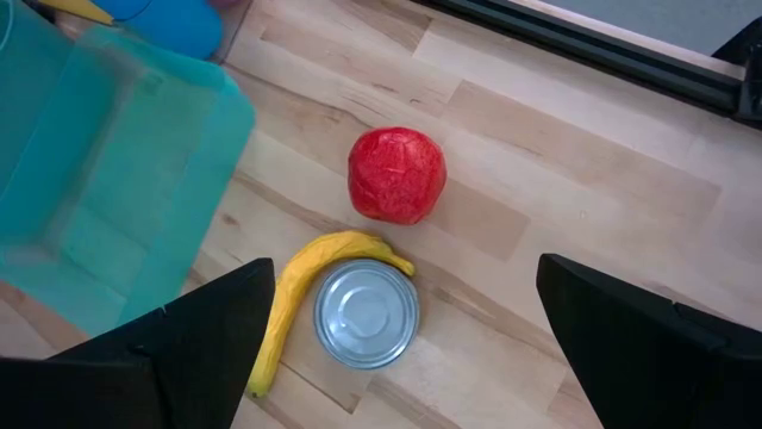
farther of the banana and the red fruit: The banana
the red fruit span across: 3 inches
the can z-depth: 12 inches
